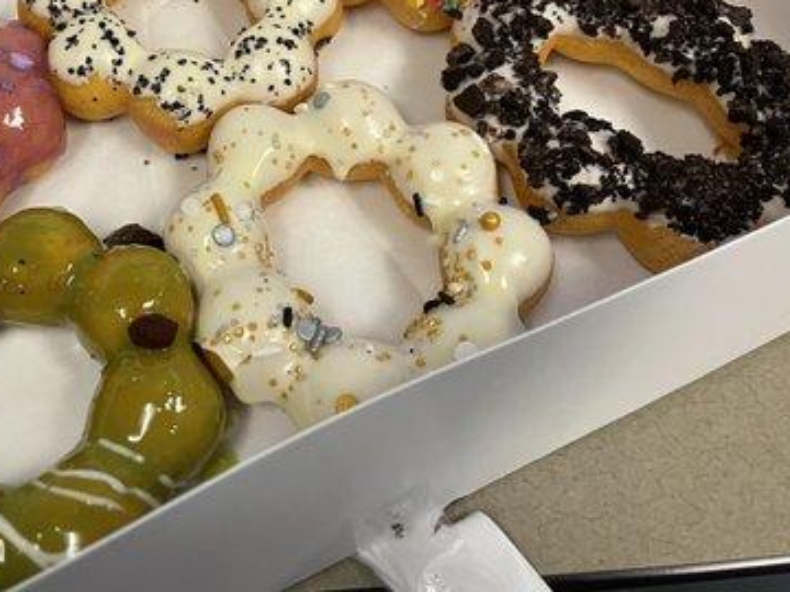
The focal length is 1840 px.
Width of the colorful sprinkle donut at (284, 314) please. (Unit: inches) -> 3.3 in
